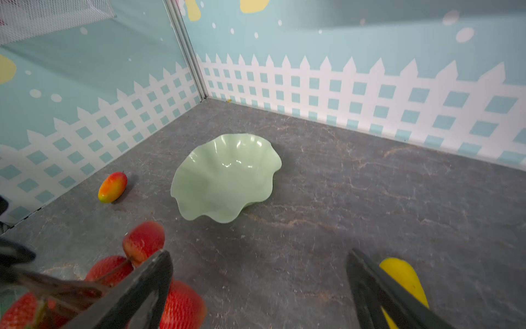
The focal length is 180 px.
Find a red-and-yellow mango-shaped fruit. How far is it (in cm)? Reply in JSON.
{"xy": [114, 185], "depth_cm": 44.9}
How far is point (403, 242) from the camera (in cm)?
28.9
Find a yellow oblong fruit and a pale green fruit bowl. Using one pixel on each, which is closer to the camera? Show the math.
Yellow oblong fruit: pixel (400, 271), depth ≈ 22.6 cm
Pale green fruit bowl: pixel (223, 176), depth ≈ 44.8 cm
Depths: 22.6 < 44.8
Answer: yellow oblong fruit
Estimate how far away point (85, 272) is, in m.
0.347
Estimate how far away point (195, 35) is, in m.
0.711
